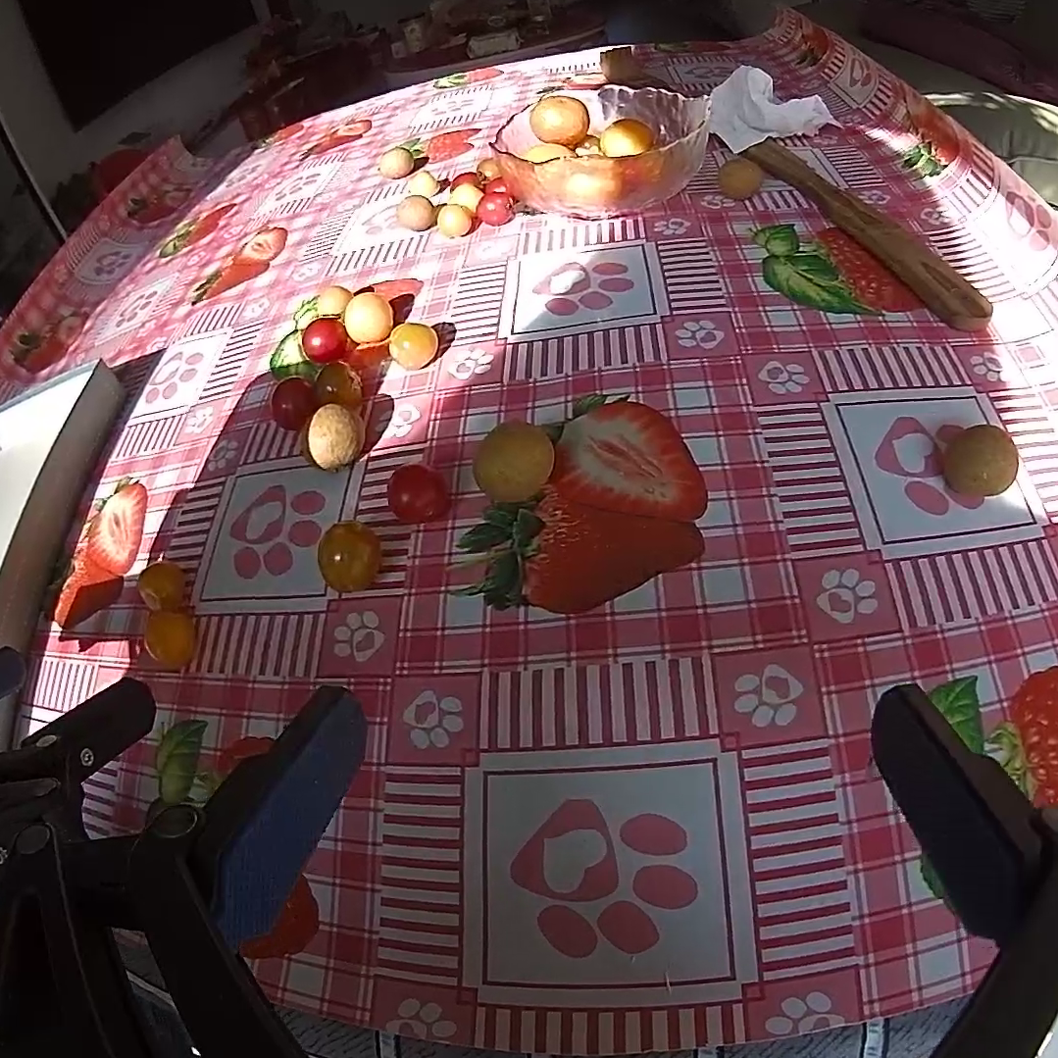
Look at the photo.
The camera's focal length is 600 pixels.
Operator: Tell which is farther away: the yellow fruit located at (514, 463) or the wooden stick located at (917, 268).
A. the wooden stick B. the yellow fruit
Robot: A. the wooden stick
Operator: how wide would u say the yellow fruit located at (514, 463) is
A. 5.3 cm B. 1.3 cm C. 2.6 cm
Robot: C. 2.6 cm
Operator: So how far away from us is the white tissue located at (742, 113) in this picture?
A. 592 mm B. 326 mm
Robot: B. 326 mm
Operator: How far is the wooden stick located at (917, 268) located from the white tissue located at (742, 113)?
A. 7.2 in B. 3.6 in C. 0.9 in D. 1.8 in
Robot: A. 7.2 in
